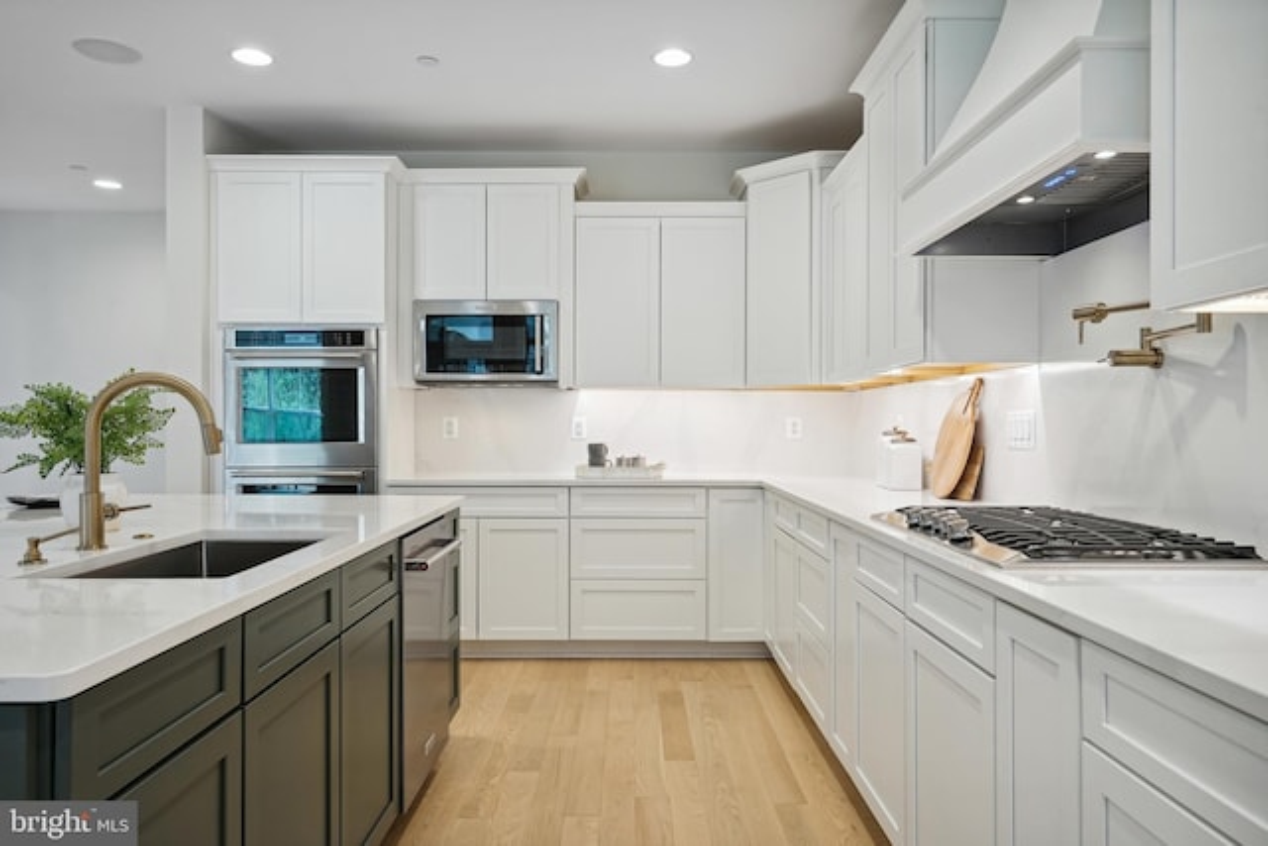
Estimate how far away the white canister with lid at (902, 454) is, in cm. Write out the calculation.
Opposite edges: (899, 426), (899, 490)
Real size ≈ 26.0 cm
Size in pixels = 490 − 426 = 64 px
Focal length ≈ 790 px
Distance from the camera = focal length × real size ÷ size in pixels = 790 × 26.0 ÷ 64 = 320.9 cm
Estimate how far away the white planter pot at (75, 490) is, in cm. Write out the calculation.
Opposite edges: (59, 500), (127, 500)
Real size ≈ 16.3 cm
Size in pixels = 127 − 59 = 68 px
Distance from the camera = focal length × real size ÷ size in pixels = 790 × 16.3 ÷ 68 = 189.4 cm
